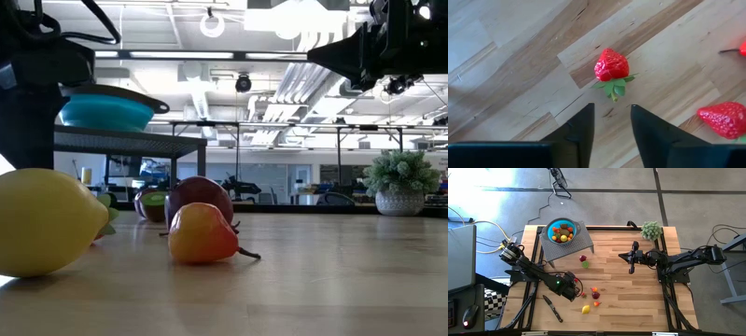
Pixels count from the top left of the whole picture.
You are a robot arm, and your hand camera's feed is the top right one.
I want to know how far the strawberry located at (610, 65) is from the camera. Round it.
It's roughly 13 cm from the lens.
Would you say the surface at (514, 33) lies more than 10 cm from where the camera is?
yes
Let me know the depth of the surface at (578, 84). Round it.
It's about 16 cm away.
